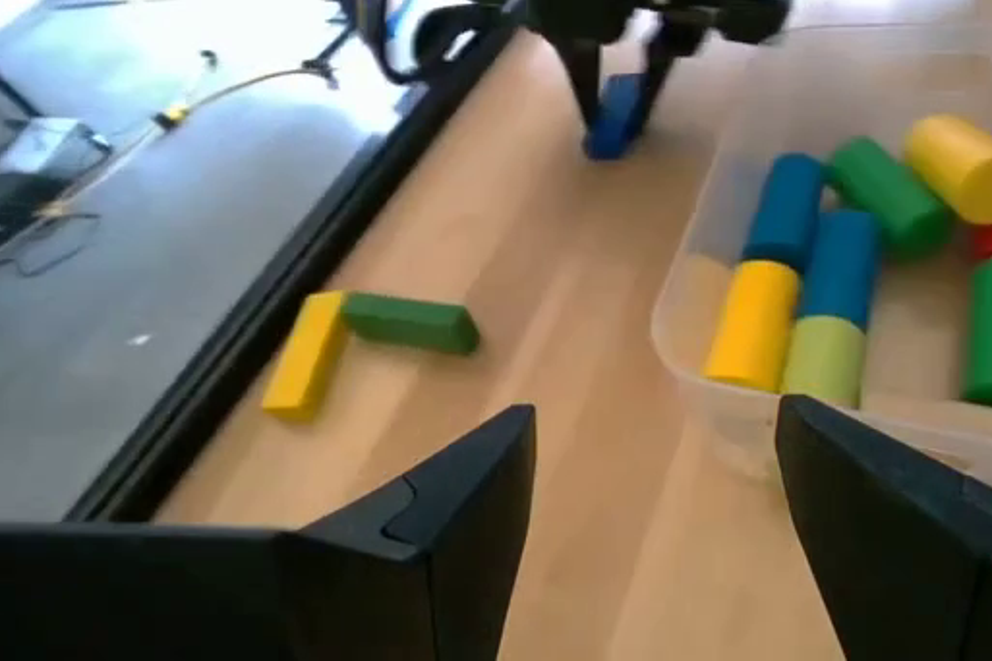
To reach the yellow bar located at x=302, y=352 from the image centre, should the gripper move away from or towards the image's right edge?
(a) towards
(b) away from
b

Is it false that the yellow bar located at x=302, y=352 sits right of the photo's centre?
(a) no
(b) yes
b

